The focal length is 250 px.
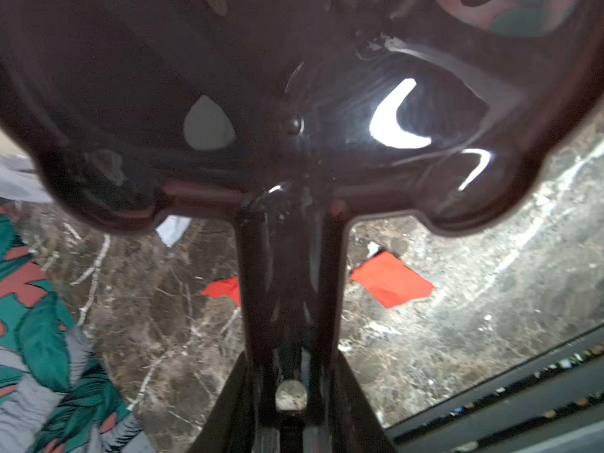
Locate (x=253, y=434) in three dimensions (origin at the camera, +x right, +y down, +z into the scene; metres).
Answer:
(-0.012, 0.047, 0.063)

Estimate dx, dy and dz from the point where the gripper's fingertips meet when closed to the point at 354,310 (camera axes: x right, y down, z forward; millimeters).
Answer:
(58, 32, 169)

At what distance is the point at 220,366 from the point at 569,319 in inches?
14.13

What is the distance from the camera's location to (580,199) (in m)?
0.19

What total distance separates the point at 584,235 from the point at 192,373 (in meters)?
0.44

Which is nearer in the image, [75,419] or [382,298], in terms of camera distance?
[382,298]

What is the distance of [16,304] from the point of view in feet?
1.46

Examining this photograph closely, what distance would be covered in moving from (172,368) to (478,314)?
39.3cm

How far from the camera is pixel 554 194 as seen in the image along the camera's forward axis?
198mm

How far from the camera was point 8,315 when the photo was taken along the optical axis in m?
0.43

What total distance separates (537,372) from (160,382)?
1.507 feet

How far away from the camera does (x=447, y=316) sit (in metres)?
0.24

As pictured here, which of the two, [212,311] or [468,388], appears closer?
[468,388]

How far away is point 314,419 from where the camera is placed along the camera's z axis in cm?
6.6

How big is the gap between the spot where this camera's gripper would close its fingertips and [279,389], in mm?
23

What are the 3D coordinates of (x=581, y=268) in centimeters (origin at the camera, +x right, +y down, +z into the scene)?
(20.8, 2.9, 20.0)

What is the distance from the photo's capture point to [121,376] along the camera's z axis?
0.42 meters

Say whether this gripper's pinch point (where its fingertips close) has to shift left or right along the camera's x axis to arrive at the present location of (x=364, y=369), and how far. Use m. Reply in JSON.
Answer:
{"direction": "right", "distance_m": 0.069}

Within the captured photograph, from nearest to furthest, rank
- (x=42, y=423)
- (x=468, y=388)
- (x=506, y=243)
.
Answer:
(x=506, y=243) → (x=468, y=388) → (x=42, y=423)

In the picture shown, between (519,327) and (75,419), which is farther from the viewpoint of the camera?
(75,419)

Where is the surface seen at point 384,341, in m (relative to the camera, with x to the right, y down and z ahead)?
(0.081, 0.106, 0.259)

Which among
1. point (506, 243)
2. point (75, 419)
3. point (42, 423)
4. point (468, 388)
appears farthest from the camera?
point (75, 419)

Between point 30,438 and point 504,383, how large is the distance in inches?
24.50

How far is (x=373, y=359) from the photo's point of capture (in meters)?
0.27

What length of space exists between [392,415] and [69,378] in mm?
539

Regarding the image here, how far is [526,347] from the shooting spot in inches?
8.69

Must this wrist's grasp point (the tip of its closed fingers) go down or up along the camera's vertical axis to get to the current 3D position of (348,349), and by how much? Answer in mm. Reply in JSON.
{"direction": "down", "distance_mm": 72}
